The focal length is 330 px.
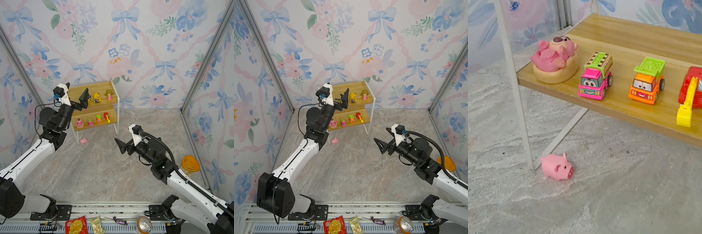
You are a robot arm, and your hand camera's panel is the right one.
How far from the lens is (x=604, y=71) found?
1.198 feet

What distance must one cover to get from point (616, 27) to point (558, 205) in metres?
0.256

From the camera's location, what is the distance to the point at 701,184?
0.475 m

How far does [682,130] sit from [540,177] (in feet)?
0.855

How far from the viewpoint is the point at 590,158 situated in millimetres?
533

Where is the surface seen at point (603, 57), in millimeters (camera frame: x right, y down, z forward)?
(21, -67, 377)

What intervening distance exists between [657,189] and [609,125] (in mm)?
143

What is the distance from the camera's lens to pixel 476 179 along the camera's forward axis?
53.0 centimetres

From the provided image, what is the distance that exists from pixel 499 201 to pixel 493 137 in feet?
0.410

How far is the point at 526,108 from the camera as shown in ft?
2.096

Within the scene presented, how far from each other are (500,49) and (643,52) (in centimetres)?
51.3

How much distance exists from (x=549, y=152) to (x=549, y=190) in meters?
0.067

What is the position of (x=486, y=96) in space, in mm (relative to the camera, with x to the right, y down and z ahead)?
(-198, -44, 680)

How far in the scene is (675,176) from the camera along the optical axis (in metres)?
0.491

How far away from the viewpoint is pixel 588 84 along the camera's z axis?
365 millimetres

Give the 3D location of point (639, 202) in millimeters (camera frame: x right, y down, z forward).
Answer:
(75, 104, 468)

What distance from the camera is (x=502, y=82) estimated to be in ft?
2.343

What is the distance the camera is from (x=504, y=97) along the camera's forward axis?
670 mm
